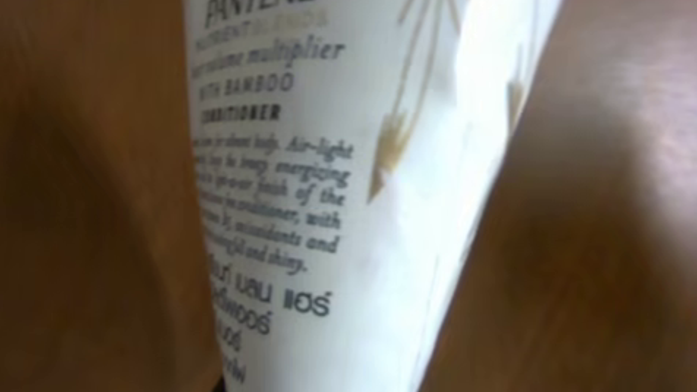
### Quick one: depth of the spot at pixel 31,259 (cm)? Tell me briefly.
In this image, the depth of the spot at pixel 31,259 is roughly 16.3 cm.

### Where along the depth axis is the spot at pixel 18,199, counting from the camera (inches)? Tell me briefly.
Looking through the camera, the spot at pixel 18,199 is about 6.4 in away.

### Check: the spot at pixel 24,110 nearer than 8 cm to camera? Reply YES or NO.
NO

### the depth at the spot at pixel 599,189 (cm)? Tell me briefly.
From the viewpoint of this photo, the spot at pixel 599,189 is 18.9 cm away.

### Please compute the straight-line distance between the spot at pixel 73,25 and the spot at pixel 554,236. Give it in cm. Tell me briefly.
Straight-line distance, the spot at pixel 73,25 to the spot at pixel 554,236: 19.6 cm.

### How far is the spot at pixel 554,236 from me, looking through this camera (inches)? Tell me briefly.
In this image, the depth of the spot at pixel 554,236 is roughly 7.4 in.

